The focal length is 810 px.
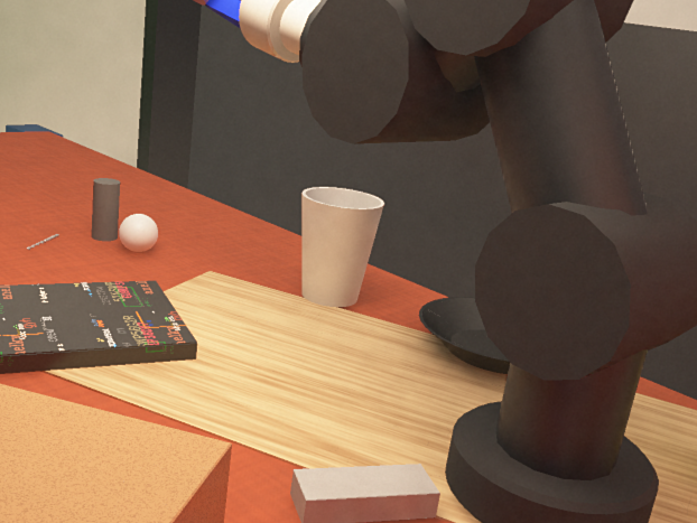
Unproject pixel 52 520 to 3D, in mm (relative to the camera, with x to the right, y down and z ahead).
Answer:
(-123, 107, 333)

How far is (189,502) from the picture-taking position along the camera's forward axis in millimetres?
362

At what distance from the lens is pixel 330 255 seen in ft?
2.455

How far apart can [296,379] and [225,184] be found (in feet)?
3.276

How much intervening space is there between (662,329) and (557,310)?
2.43 inches

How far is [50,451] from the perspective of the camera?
1.246ft

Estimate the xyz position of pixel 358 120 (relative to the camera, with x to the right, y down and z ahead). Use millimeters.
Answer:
(6, -88, 504)

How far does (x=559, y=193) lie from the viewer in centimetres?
43.8

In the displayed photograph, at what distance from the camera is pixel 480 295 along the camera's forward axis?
18.19 inches

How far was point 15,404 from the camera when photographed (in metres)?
0.415

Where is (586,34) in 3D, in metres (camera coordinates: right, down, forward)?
(0.128, -0.123, 0.442)

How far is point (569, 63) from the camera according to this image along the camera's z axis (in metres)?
0.437

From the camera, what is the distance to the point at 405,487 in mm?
465

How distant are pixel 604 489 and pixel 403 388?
0.648ft

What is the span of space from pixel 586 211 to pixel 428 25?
0.140 meters

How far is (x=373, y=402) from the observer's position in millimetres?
597
